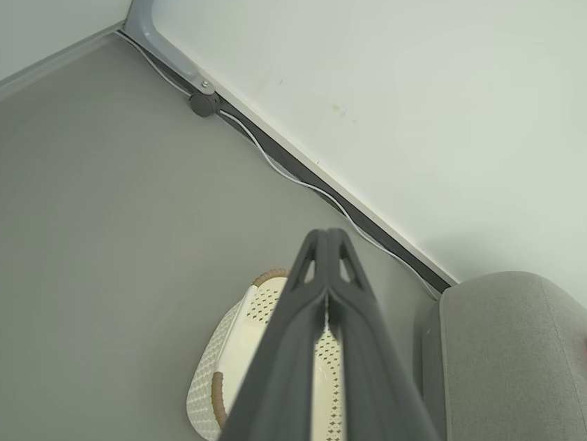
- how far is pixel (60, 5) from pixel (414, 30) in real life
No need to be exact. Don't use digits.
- four hundred sixty-nine millimetres
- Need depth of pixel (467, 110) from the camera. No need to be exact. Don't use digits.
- five hundred sixty-one millimetres
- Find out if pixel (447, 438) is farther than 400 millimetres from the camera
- yes
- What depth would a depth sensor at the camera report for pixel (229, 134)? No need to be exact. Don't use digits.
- six hundred eighty-two millimetres
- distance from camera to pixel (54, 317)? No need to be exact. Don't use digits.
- three hundred eighty-nine millimetres
